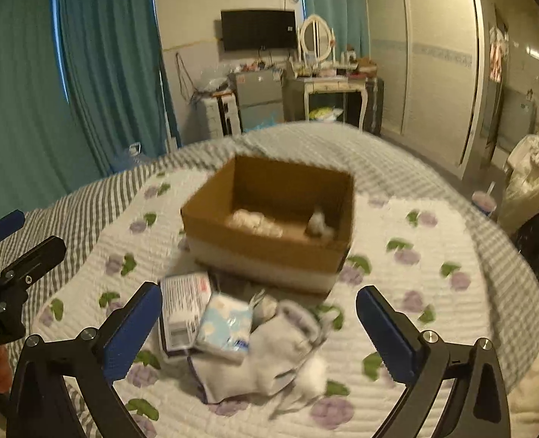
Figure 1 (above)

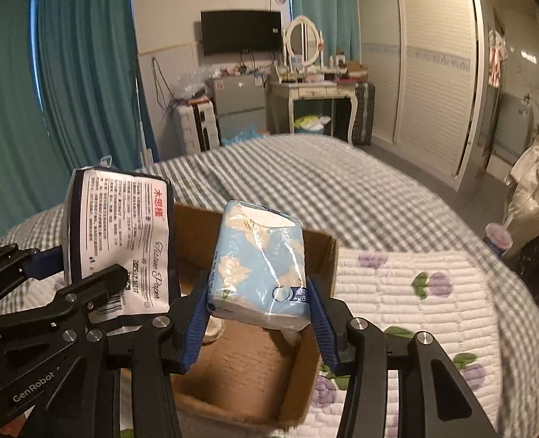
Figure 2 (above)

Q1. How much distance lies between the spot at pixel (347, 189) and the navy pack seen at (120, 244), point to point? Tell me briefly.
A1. roughly 0.395m

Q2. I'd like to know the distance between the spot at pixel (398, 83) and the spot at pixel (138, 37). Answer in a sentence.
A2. They're about 2.420m apart.

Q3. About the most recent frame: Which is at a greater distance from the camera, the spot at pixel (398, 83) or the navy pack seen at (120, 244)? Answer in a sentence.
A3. The spot at pixel (398, 83) is further.

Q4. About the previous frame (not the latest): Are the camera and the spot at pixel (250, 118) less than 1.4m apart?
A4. no

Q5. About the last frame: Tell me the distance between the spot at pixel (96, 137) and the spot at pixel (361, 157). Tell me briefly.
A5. Estimated: 2.100m.

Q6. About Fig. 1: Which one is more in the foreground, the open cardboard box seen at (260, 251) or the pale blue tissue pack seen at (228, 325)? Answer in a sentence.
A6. I'd say the pale blue tissue pack.

